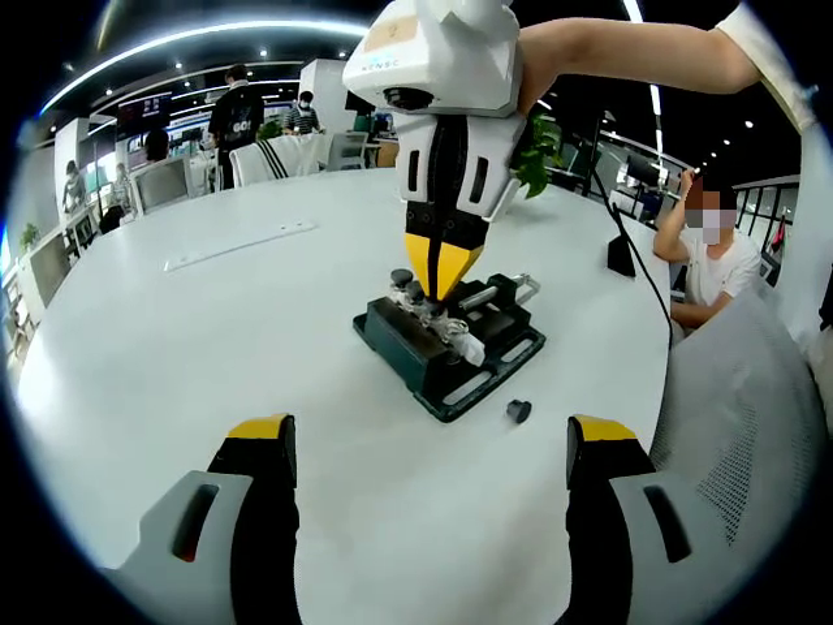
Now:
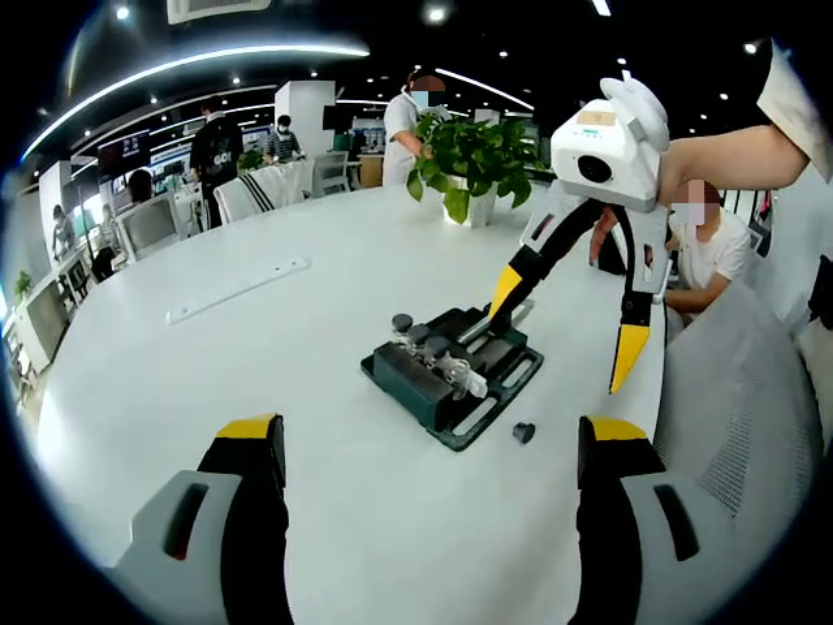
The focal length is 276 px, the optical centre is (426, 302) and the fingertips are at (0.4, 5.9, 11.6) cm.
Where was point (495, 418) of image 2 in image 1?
[489, 392]
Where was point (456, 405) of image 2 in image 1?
[448, 370]
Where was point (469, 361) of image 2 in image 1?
[467, 323]
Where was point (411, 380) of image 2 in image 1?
[404, 337]
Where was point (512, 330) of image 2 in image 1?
[515, 305]
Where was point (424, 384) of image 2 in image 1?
[417, 343]
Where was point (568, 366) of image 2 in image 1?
[570, 352]
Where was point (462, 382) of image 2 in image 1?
[458, 345]
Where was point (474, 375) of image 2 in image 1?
[471, 339]
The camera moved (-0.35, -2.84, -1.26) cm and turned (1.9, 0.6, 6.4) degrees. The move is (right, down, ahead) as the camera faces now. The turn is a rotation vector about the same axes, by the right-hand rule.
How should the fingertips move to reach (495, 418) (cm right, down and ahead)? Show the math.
Match in image 1: (489, 392)
Lens distortion: too large to triangulate
Depth by eye ≈ 22.3 cm
Right of the camera ≈ 6.1 cm
Down from the camera ≈ 10.2 cm
Offset = (right, down, depth) − fingertips = (6.1, 10.2, 22.3) − (0.4, 5.9, 11.6) = (5.7, 4.3, 10.7) cm
Between the fingers? no
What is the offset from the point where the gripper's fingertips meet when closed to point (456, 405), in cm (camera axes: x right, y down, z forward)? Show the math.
Match in image 1: (448, 370)
Lens distortion: too large to triangulate
Depth by eye ≈ 21.4 cm
Right of the camera ≈ 2.4 cm
Down from the camera ≈ 8.4 cm
Offset = (right, down, depth) − fingertips = (2.4, 8.4, 21.4) − (0.4, 5.9, 11.6) = (2.0, 2.5, 9.8) cm
Between the fingers? no
